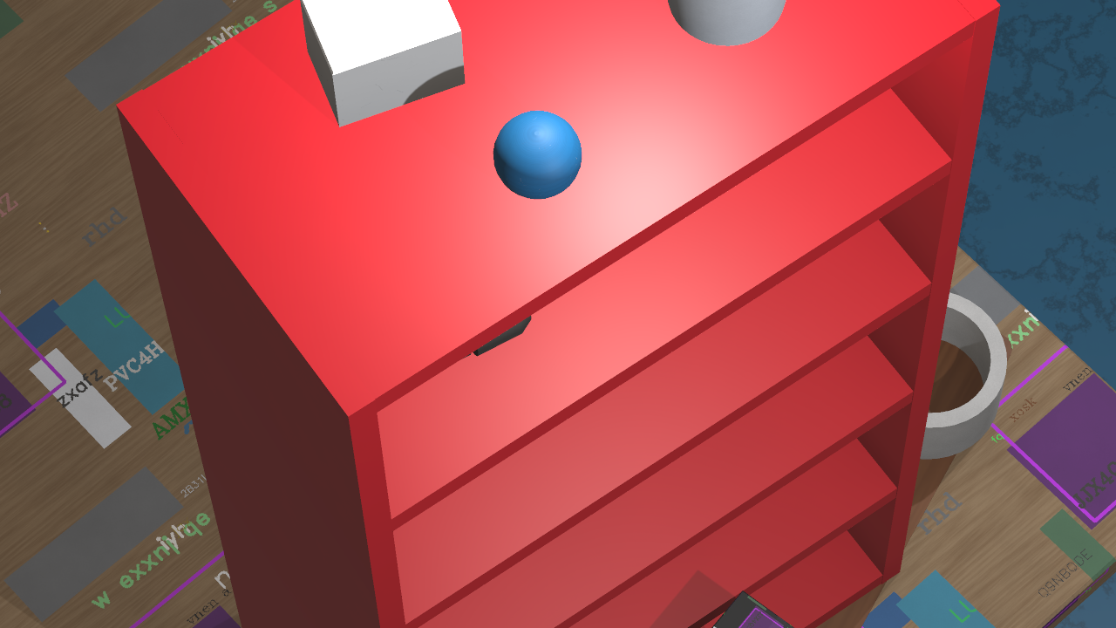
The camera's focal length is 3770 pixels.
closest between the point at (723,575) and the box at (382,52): The box at (382,52)
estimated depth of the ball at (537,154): 1.67 meters
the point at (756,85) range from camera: 1.73 meters
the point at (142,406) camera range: 2.42 meters
